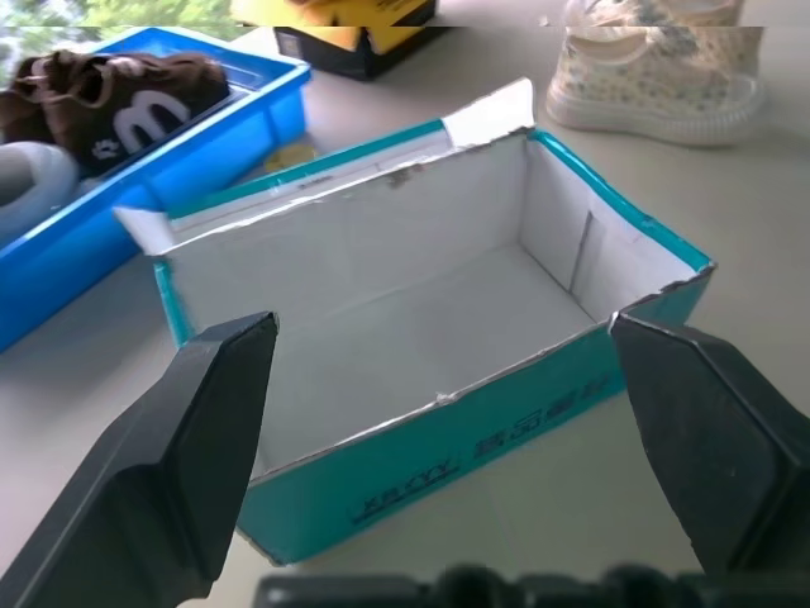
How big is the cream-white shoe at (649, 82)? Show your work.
Real size ≈ 15.5 cm
Opposite edges: (557, 69), (764, 99)
Apparent size = √((764 − 557)² + (99 − 69)²) = 209 px
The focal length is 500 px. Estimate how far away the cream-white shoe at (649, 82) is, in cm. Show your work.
Distance = focal length × real size ÷ apparent size = 500 × 15.5 ÷ 209 = 37.1 cm
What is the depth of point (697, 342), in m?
0.078
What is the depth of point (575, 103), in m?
0.404
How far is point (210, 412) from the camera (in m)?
0.069
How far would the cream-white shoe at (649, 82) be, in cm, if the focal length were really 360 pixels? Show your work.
Distance = focal length × real size ÷ apparent size = 360 × 15.5 ÷ 209 = 26.7 cm
